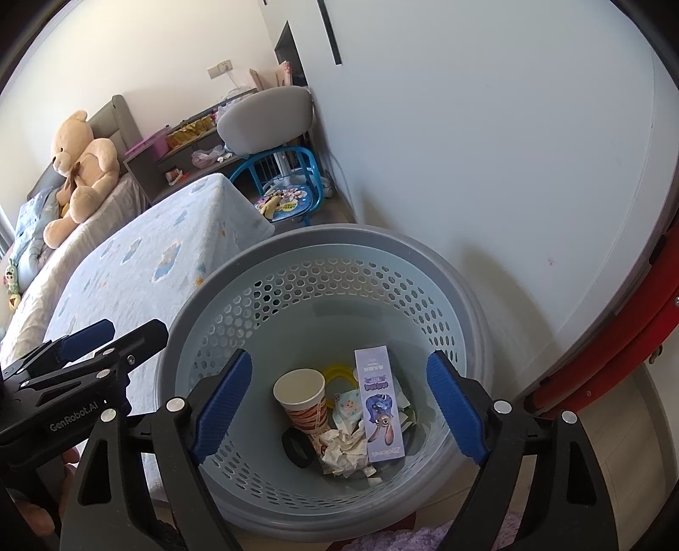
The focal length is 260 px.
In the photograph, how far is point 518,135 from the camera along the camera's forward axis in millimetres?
129

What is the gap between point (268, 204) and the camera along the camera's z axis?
899 millimetres

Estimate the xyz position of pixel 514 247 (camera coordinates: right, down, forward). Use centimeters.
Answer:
(15.0, -3.2, 18.7)

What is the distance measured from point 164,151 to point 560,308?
6.493 feet

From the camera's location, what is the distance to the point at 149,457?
14.7 centimetres

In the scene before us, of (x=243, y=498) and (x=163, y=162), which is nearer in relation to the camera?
(x=243, y=498)

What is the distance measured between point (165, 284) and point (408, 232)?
1.331 feet

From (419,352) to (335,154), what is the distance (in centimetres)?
75.6

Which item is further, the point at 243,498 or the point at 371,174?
the point at 371,174

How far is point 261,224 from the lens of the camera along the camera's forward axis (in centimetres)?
62.6

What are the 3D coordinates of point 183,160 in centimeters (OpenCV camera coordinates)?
(-97.9, -77.5, 128.5)

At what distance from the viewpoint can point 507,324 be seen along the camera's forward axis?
22.9cm

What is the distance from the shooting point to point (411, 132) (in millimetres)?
283

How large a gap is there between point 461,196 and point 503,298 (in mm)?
114

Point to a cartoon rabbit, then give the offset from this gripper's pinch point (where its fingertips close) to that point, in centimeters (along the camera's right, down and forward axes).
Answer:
(380,407), offset (4.8, 11.4, 16.1)

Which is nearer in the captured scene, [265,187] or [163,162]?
[265,187]

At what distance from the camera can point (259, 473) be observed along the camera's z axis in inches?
7.64

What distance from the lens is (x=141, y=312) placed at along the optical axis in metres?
0.280
